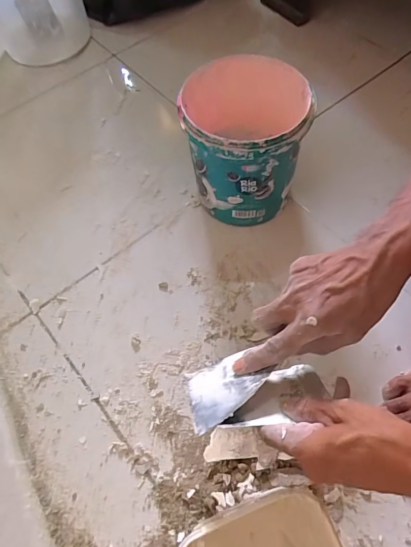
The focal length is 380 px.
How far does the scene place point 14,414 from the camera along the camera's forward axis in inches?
18.46

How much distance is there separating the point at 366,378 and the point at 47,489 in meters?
0.40

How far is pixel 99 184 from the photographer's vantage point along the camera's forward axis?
2.073ft

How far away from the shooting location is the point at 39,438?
452 millimetres

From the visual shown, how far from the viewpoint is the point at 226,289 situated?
20.61 inches

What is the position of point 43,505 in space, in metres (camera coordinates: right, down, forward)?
(-0.179, 0.260, 0.416)

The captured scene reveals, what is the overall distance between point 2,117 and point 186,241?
49.6 centimetres

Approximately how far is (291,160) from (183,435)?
0.37 metres

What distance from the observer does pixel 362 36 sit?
900 mm

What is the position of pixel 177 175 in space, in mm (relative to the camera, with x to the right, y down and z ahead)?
(-44, -159, 639)

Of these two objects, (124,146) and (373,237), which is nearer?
(373,237)

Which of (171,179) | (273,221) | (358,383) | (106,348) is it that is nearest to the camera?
(358,383)

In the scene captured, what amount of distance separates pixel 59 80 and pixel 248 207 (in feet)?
1.75

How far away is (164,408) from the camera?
45.3cm

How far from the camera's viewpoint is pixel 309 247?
21.76 inches

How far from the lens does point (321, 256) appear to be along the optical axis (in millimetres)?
319

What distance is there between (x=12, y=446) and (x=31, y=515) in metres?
0.08

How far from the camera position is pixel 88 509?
0.41 m

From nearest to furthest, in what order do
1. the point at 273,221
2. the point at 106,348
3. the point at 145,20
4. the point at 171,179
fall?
the point at 106,348, the point at 273,221, the point at 171,179, the point at 145,20

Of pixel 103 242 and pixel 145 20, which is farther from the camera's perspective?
pixel 145 20

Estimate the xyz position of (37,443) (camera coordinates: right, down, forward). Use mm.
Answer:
(-199, 204, 450)

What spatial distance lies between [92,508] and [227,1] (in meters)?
0.96

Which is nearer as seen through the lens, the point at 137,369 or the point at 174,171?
the point at 137,369
